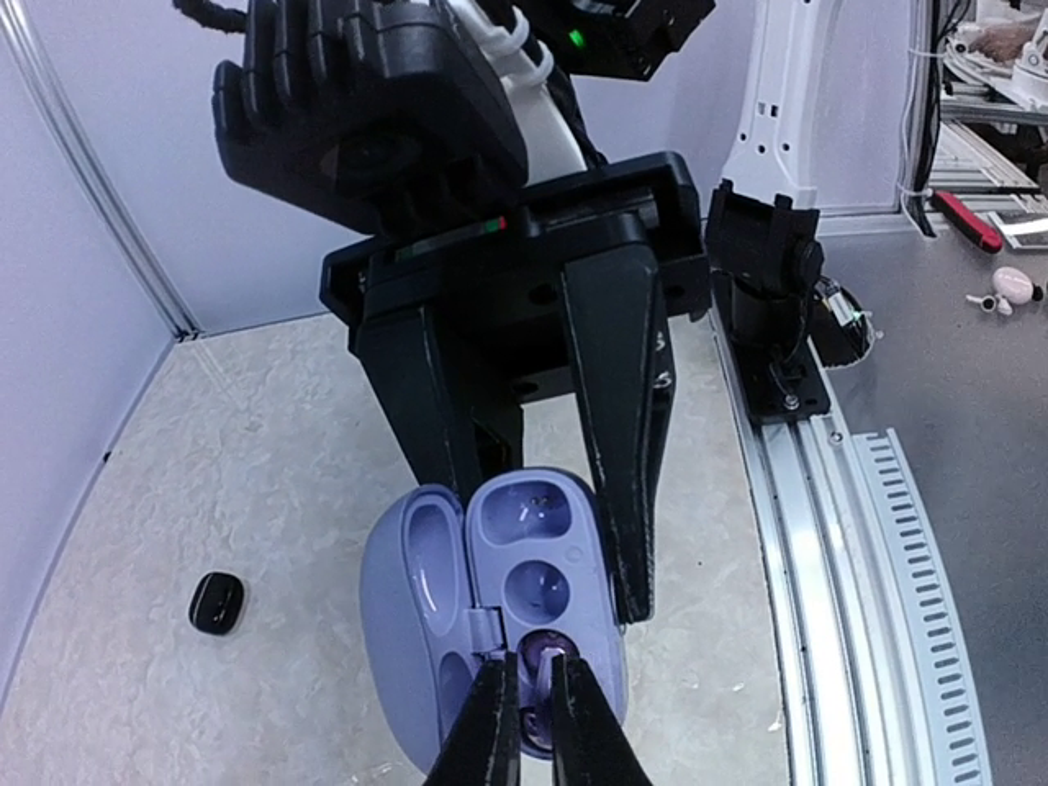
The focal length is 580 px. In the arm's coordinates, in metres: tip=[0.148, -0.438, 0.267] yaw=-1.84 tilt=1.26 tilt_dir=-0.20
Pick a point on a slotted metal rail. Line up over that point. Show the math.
Slotted metal rail: pixel (868, 573)
Going straight down, the gripper lands at: (546, 697)
Offset right in the image: about 0.176 m
Offset up in the image: about 0.115 m
Image right, in the arm's axes = (cos(yaw), sin(yaw)) = (cos(-1.84), sin(-1.84)) = (-0.266, -0.964)
Image up, in the arm's axes = (-sin(yaw), cos(yaw)) = (0.964, -0.266)
Move = offset right * image right + offset up * image up = 0.176 * (-0.266, -0.964) + 0.115 * (0.964, -0.266) = (0.064, -0.200) m
New position = tip + move = (0.148, -0.438) + (0.064, -0.200) = (0.212, -0.638) m
Distance to move = sqrt(0.064^2 + (-0.200)^2) = 0.210 m
Already lined up (within 0.02 m)? 0.210 >= 0.02, so no
